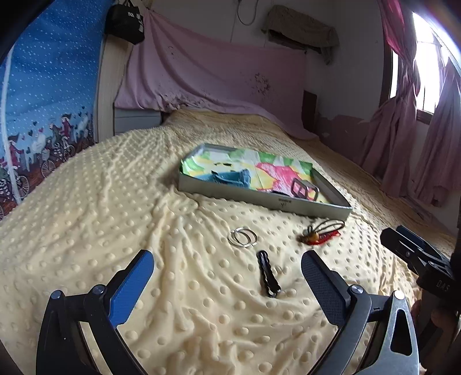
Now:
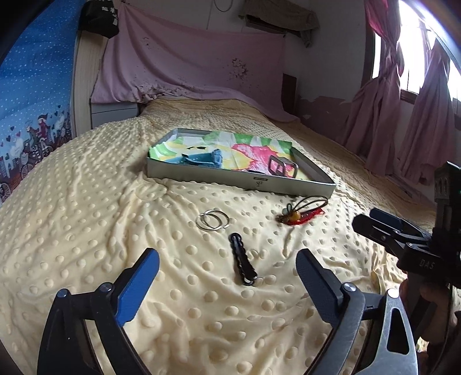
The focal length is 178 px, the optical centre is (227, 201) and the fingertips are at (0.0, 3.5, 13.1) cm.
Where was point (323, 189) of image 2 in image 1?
[340, 212]
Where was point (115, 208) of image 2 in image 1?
[149, 219]
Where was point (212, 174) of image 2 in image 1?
[240, 193]
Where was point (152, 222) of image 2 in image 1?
[187, 236]
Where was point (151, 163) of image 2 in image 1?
[183, 178]
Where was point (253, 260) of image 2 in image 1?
[277, 275]
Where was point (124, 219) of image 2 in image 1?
[159, 230]
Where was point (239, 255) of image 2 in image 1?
[266, 270]
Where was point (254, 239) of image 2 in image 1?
[278, 256]
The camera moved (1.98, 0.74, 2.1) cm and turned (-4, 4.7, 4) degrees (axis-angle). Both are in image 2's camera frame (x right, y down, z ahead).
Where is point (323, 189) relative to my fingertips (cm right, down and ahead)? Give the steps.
In image 1: (340, 212)
Lens distortion: too large to triangulate
Depth ≈ 29.7 cm
Right of the camera ≈ 17.8 cm
Down from the camera ≈ -2.2 cm
Offset = (right, down, depth) - fingertips = (17.8, -2.2, 29.7) - (0.0, 3.5, 13.1) = (17.8, -5.7, 16.6) cm
Is that point where the fingertips would close? no
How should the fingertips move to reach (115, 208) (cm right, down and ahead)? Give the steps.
In image 1: (149, 219)
Lens distortion: too large to triangulate
Depth ≈ 19.0 cm
Right of the camera ≈ -13.9 cm
Down from the camera ≈ 0.9 cm
Offset = (right, down, depth) - fingertips = (-13.9, 0.9, 19.0) - (0.0, 3.5, 13.1) = (-13.9, -2.6, 5.9) cm
Is that point where the fingertips would close? no
